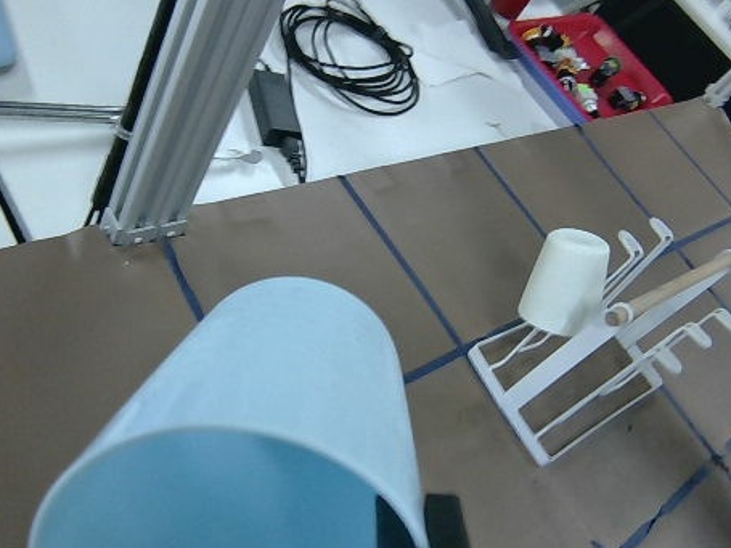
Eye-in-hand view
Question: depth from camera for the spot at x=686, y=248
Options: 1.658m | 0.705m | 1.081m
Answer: 1.081m

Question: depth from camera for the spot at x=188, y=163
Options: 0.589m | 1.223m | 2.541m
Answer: 0.589m

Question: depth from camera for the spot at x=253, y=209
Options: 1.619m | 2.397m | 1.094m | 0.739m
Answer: 0.739m

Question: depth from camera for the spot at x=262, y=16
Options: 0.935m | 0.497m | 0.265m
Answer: 0.497m

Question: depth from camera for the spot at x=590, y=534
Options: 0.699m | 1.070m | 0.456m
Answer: 0.699m

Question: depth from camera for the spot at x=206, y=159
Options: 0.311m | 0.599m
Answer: 0.599m

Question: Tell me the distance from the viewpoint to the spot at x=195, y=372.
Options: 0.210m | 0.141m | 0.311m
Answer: 0.141m

